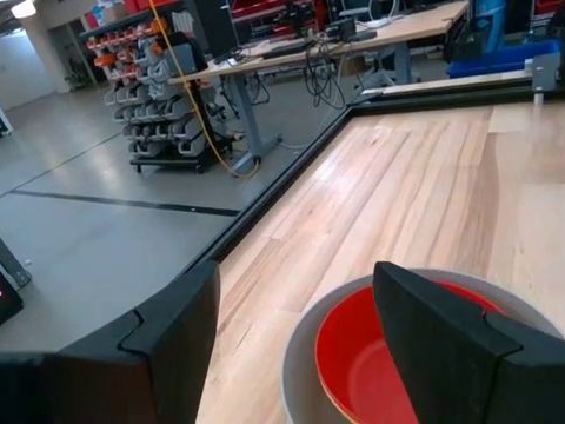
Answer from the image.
wrist view, how much up or down to line the jaws with the red bowl at 367,352?
Down 124 mm.

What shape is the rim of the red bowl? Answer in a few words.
Round

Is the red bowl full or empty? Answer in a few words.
It looks empty

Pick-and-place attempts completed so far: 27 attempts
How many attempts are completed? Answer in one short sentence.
27 attempts have been completed.

For the red bowl at 367,352, what's the left/right correction for the gripper?
Right 61 mm.

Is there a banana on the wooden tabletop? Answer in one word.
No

